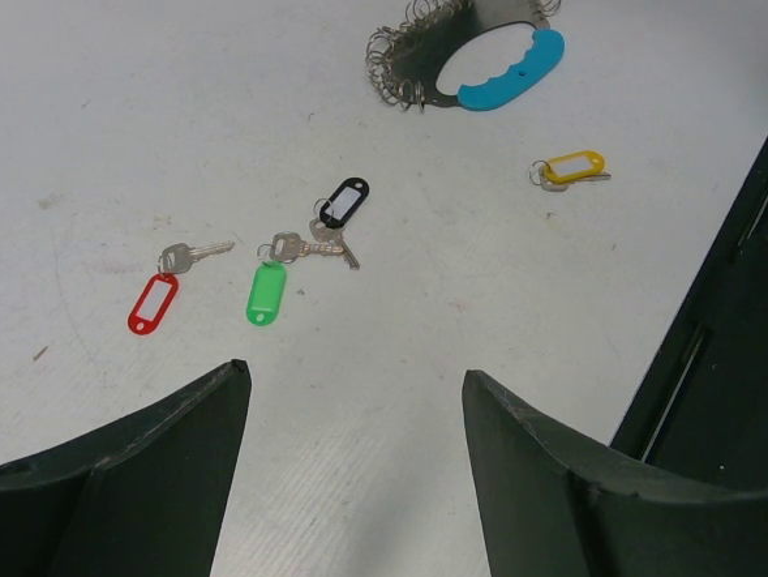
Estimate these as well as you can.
Counting only the direction the gripper points, the yellow tag is ahead of the jaw tips by 25.4 cm.
The Euclidean distance from the gripper fingertips to the blue segment is 40.1 cm.
To line up with the yellow tag, the gripper must shift right.
